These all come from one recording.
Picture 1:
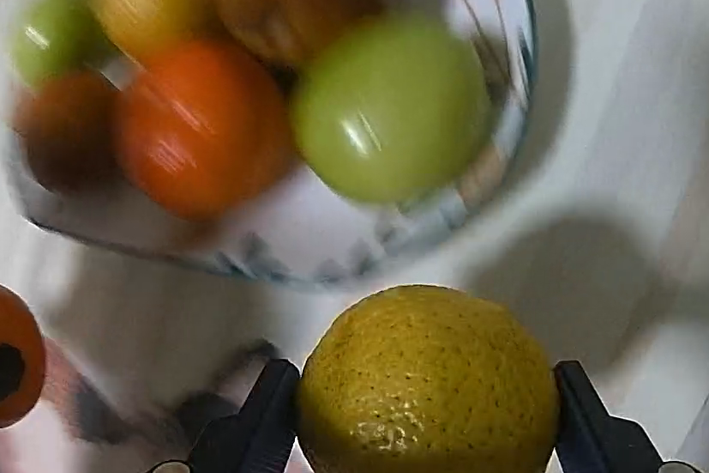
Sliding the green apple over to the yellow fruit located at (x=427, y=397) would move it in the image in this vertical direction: down.
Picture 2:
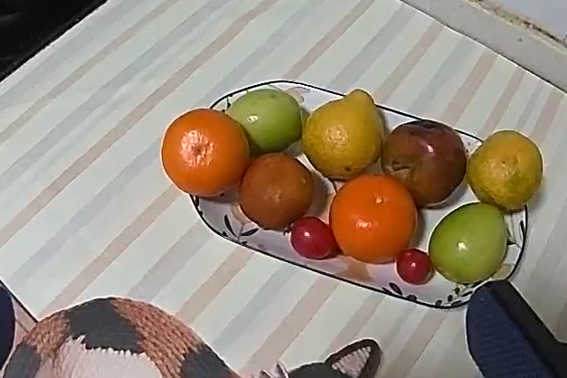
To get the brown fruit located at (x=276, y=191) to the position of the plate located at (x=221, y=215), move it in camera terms 39 millimeters left, 23 millimeters down and 33 millimeters forward.
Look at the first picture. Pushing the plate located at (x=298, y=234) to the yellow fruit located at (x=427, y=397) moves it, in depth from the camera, closer
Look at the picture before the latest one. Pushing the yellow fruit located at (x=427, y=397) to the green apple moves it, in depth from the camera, farther
